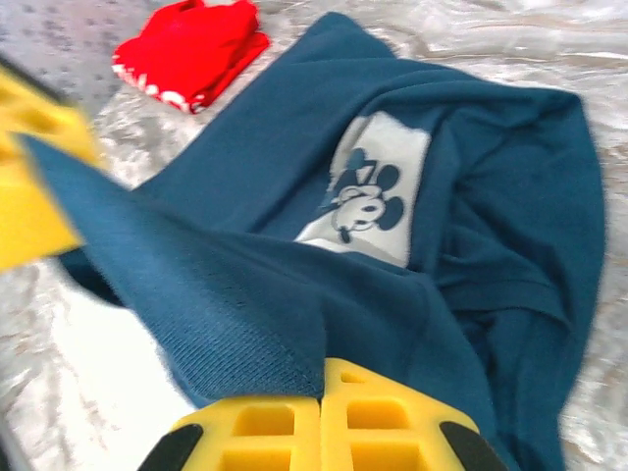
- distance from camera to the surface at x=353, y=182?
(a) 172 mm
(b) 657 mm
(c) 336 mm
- c
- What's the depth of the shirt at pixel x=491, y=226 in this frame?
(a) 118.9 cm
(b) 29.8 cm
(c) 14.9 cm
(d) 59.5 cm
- b
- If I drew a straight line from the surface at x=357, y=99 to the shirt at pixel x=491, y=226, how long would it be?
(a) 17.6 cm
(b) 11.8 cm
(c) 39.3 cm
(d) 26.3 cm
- a
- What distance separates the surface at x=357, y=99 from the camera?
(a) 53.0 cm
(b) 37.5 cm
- b
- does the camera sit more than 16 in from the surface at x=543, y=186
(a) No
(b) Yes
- a
